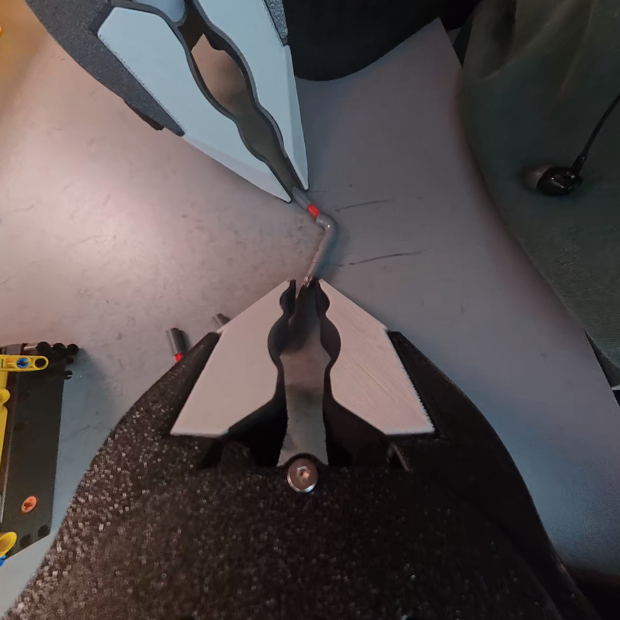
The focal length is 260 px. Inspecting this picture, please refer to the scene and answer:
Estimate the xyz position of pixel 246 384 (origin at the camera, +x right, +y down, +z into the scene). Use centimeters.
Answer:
(-1.9, 2.2, 7.6)

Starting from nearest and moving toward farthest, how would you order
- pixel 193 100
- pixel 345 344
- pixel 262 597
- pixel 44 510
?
1. pixel 262 597
2. pixel 345 344
3. pixel 193 100
4. pixel 44 510

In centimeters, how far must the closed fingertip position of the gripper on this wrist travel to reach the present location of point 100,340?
13.9

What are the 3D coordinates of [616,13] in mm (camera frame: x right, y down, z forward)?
(114, -110, 97)

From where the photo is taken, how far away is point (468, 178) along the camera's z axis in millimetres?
158

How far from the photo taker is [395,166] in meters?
0.17

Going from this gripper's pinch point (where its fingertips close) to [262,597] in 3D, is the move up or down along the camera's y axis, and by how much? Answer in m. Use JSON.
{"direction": "down", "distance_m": 0.056}

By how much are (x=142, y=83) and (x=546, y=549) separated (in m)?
0.19

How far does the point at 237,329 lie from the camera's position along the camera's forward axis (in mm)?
97

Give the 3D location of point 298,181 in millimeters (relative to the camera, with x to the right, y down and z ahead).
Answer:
(-7, -78, 158)

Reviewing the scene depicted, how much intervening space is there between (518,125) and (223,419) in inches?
7.41

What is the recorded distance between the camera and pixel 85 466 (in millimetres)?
151

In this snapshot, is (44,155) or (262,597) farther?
(44,155)

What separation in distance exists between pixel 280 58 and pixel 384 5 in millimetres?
112

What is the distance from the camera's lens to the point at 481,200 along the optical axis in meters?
0.15

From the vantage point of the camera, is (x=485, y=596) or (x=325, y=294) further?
(x=325, y=294)

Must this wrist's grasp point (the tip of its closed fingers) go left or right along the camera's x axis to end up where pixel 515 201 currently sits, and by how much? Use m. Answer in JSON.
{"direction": "right", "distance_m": 0.108}

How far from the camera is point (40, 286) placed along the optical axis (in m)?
0.18

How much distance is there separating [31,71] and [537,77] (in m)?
0.37

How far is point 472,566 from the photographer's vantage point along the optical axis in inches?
1.62

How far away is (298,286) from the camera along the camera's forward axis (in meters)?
0.16

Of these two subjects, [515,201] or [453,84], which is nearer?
[515,201]

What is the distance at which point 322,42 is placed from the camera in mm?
171

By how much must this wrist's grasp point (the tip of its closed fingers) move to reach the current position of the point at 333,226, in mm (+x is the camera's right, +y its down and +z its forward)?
(14, -36, 6)

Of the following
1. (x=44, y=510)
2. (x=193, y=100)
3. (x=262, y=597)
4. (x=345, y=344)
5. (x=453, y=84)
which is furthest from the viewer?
(x=453, y=84)

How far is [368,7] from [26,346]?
0.29m

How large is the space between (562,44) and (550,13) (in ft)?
0.07
